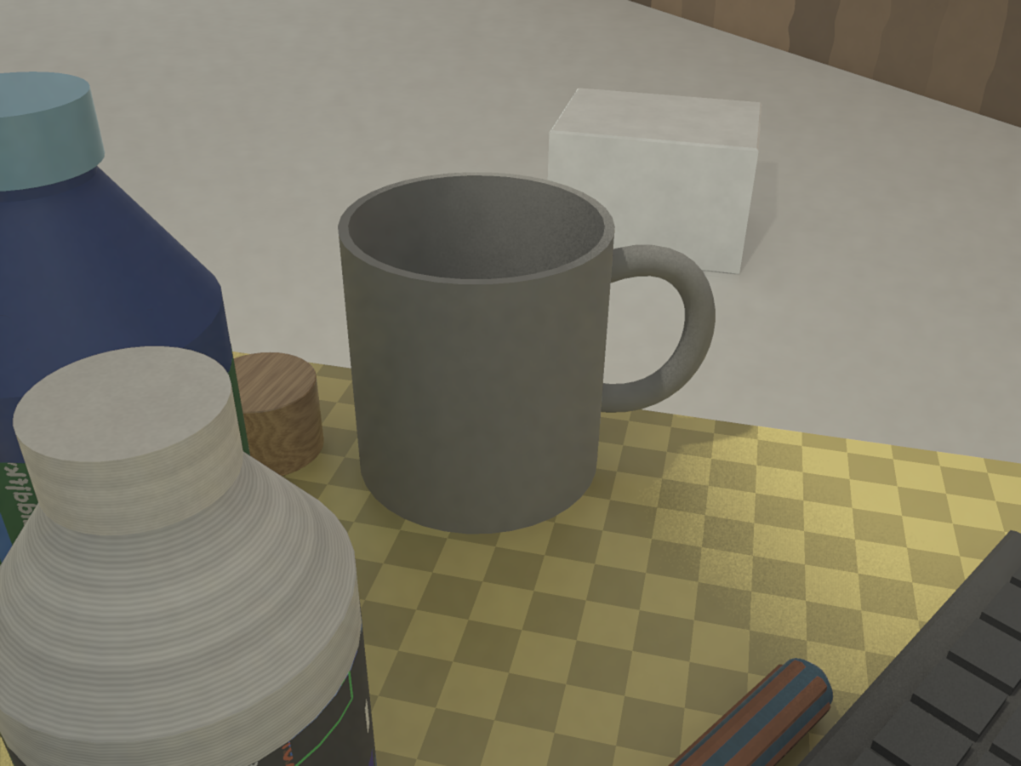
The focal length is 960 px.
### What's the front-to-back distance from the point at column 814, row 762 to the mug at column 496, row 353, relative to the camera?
It's 4.8cm deeper.

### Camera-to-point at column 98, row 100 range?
268.3cm.

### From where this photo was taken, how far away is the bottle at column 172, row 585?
13.7cm, roughly.

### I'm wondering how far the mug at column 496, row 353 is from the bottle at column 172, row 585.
Somewhere around 13.9cm.

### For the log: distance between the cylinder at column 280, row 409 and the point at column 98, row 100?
About 272.8cm apart.

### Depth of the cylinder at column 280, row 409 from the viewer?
30.8cm or so.

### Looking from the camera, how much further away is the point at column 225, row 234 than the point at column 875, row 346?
About 34.7cm further away.

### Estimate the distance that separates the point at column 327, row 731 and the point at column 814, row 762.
About 11.7cm.

